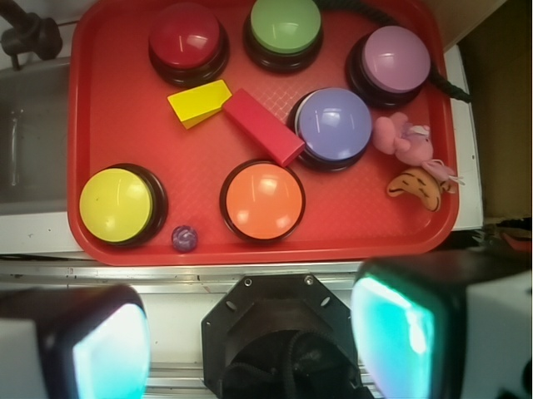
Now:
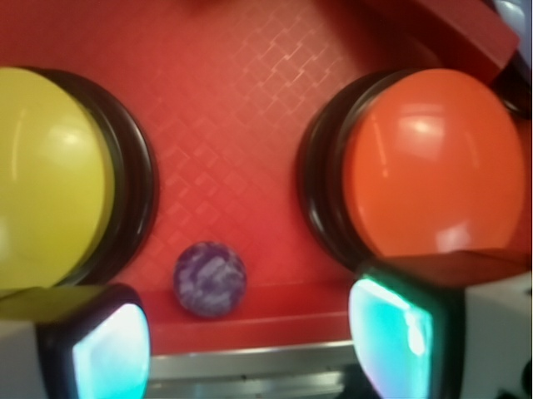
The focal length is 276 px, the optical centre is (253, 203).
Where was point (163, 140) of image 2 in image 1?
[169, 185]
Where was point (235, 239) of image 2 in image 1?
[196, 225]
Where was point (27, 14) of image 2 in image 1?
[111, 132]
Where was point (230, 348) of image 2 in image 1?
[191, 265]
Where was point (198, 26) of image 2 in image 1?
[182, 139]
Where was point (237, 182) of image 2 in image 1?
[197, 201]
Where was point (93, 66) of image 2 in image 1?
[141, 156]
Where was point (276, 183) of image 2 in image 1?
[213, 202]
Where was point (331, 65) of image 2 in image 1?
[237, 152]
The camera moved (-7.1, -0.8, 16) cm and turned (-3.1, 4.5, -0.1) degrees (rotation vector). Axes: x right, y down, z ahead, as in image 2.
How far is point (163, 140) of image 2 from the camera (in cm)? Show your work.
Same point in image 1: (169, 185)
Lens distortion: small
Corrected for the turn = (169, 185) rotated by (3.1, -4.5, 0.1) degrees = (144, 169)
Parallax in y = 169 - 140 = 29 px
Pixels from centre = 169 - 203 = -34 px
Depth = (focal length * move down - pixels from centre * move ahead) / parallax = (276 * (-0.8) - (-34) * 16) / 29 = (-220.8 - (-544)) / 29 = 323.2 / 29 = 11.1 cm
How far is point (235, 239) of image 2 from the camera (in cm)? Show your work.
Same point in image 1: (196, 225)
Lens distortion: small
Corrected for the turn = (196, 225) rotated by (3.1, -4.5, 0.1) degrees = (173, 210)
Parallax in x = 173 - 235 = -62 px
Pixels from centre = 173 - 253 = -80 px
Depth = (focal length * move right - pixels from centre * move ahead) / parallax = (276 * (-7.1) - (-80) * 16) / (-62) = (-1959.6 - (-1280)) / (-62) = -679.6 / (-62) = 11.0 cm
